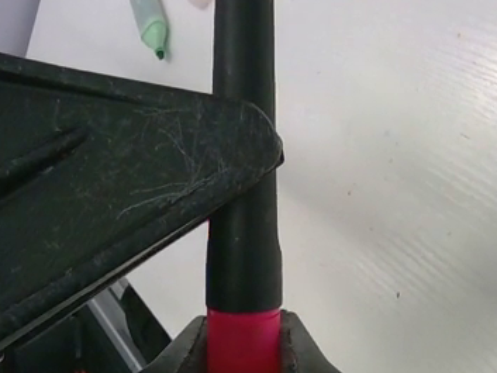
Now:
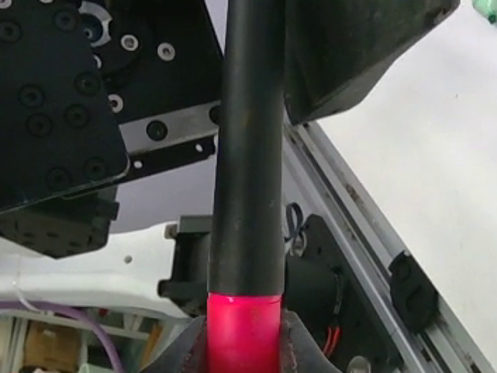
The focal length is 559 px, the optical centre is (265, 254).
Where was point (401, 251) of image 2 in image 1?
[127, 286]
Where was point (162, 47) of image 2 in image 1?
moved
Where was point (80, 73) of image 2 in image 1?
moved
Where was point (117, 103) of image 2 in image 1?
moved
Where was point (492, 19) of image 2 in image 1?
[159, 54]
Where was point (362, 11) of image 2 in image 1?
moved
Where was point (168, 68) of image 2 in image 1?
moved
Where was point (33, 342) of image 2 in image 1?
out of view
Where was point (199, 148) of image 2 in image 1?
moved
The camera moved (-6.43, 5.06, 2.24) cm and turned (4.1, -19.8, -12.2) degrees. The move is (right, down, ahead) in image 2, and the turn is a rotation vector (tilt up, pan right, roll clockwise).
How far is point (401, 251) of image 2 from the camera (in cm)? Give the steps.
Same point in image 1: (127, 286)
Lens distortion: small
Corrected for the turn = (127, 286) rotated by (-4.1, 19.8, 12.2) degrees = (314, 316)
Shift in x = 314 − 401 = -87 px
Pixels from centre = 314 − 265 = 49 px
Depth = (focal length × move right − pixels from centre × move ahead) ÷ shift = (559 × (-6.43) − 49 × 2.24) ÷ (-87) = (-3594.37 − 109.76) ÷ (-87) = -3704.13 ÷ (-87) = 42.6 cm
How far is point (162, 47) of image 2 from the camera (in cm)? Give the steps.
Same point in image 1: it moved, so can't triangulate
Depth by eye ≈ 16.9 cm
